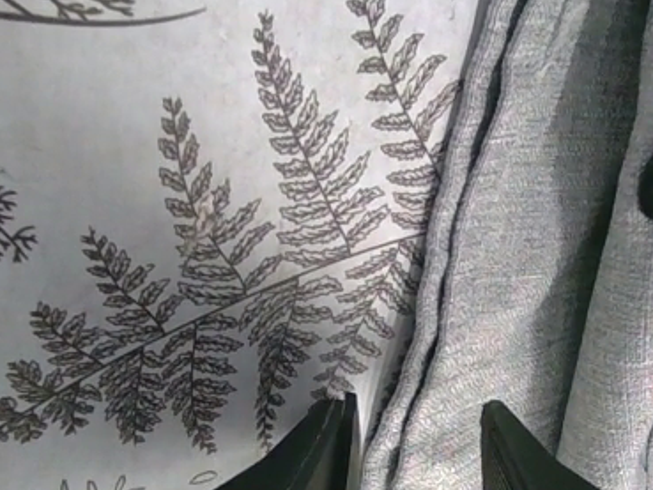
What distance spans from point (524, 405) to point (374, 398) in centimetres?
5.6

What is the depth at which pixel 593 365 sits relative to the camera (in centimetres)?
18.2

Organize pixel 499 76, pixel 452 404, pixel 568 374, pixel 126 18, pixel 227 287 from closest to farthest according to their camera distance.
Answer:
pixel 126 18, pixel 227 287, pixel 499 76, pixel 452 404, pixel 568 374

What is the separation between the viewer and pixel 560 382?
0.651ft

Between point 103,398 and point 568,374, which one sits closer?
point 103,398

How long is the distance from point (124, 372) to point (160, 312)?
0.01 meters

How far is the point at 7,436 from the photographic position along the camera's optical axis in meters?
0.11

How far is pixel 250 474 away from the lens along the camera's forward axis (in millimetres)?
102

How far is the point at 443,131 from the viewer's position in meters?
0.14

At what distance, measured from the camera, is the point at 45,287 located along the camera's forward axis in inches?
4.19

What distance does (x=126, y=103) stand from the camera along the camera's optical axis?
104mm

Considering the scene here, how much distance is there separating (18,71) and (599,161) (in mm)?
123

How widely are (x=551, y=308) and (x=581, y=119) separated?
1.87 inches

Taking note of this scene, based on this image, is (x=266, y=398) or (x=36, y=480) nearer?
(x=36, y=480)

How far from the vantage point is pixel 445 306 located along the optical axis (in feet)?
0.51

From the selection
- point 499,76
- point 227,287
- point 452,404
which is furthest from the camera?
point 452,404

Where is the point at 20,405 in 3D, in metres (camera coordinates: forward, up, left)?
(0.111, -0.023, 0.042)

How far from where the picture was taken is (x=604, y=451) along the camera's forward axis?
190 mm

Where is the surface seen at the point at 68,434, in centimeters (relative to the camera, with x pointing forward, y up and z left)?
(11.6, -2.8, 3.8)

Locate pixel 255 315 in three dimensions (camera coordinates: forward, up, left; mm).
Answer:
(130, -12, 11)

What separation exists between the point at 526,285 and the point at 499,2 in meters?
0.07
